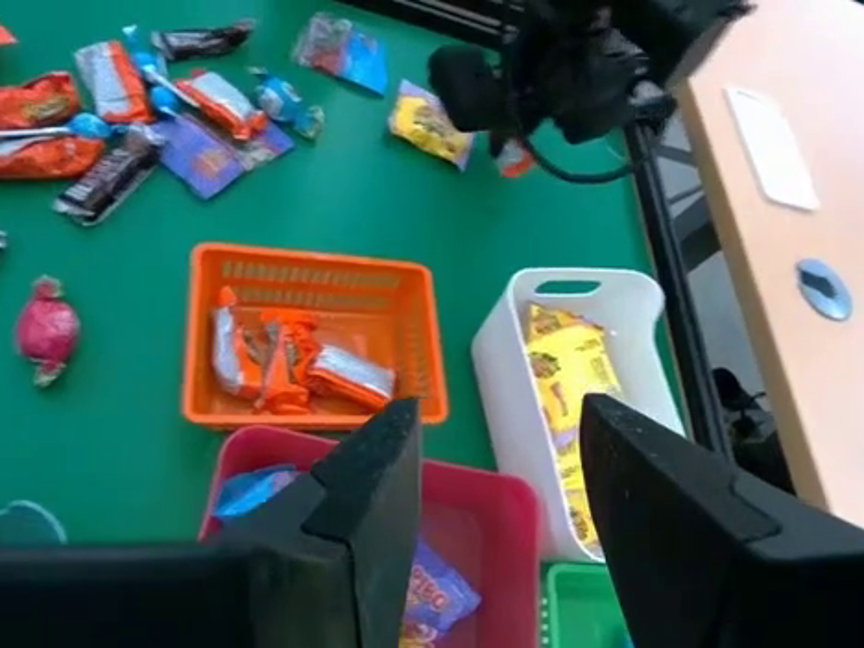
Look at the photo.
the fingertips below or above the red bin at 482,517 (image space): above
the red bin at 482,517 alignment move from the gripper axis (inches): right 0.7, down 7.9
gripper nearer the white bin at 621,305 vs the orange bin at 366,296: orange bin
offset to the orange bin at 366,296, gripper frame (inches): left 2.5, down 2.8, forward 12.2
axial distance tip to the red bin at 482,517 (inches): 9.3
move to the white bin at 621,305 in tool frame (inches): right 5.1, down 3.5, forward 13.7
